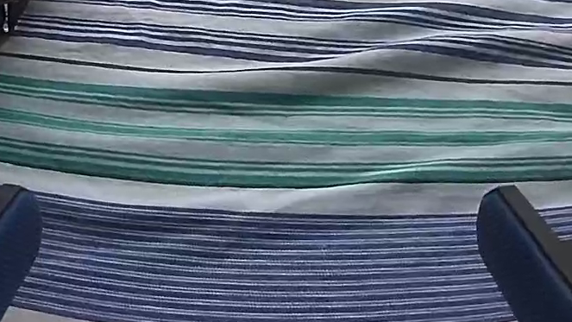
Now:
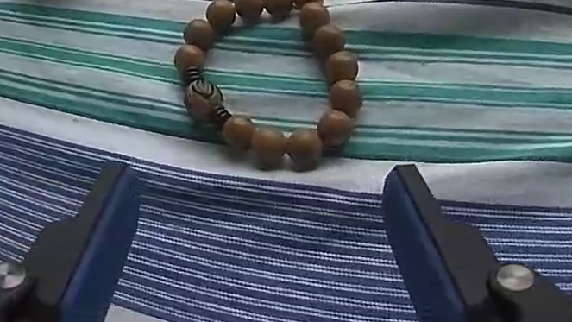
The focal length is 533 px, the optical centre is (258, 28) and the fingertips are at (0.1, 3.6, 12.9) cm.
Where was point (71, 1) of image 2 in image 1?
out of view
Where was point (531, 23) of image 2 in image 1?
[368, 84]
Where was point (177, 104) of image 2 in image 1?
[90, 149]
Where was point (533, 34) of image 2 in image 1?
[370, 92]
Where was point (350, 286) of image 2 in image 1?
[252, 281]
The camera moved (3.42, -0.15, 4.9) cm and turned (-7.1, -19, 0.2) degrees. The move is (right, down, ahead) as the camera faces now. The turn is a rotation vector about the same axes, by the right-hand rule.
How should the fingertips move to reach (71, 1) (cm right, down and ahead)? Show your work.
In image 1: out of view, so can't triangulate
Depth: about 23.3 cm
Right of the camera: about -8.6 cm
Down from the camera: about -1.3 cm
Offset = (right, down, depth) - fingertips = (-8.6, -1.3, 23.3) - (0.1, 3.6, 12.9) = (-8.7, -4.9, 10.4) cm
Between the fingers? no
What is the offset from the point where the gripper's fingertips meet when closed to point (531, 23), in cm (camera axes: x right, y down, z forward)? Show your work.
In image 1: (368, 84)
Lens distortion: too large to triangulate
Depth: about 17.7 cm
Right of the camera: about 10.0 cm
Down from the camera: about -0.2 cm
Offset = (right, down, depth) - fingertips = (10.0, -0.2, 17.7) - (0.1, 3.6, 12.9) = (9.9, -3.8, 4.8) cm
Between the fingers? no
